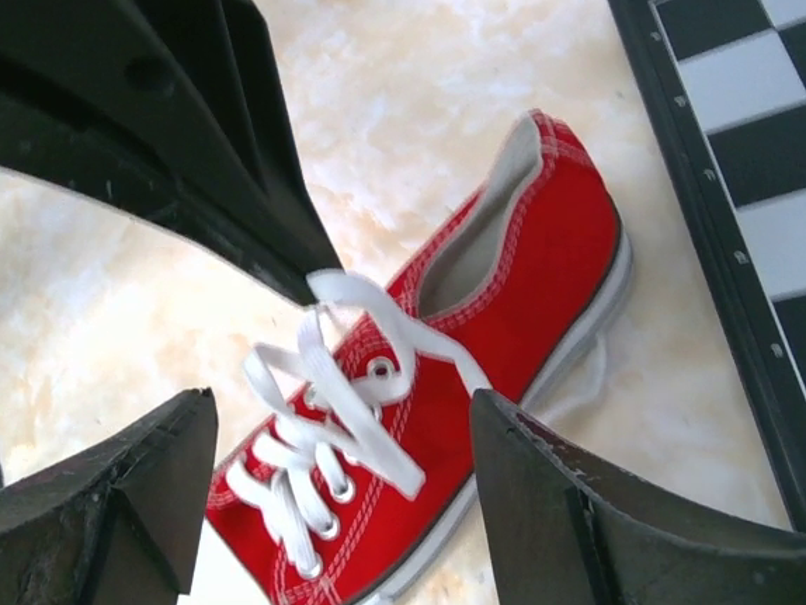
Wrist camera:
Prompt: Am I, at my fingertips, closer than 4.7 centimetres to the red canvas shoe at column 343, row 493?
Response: no

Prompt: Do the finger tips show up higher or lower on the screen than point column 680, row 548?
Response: higher

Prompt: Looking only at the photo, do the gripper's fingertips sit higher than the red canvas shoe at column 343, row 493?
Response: yes

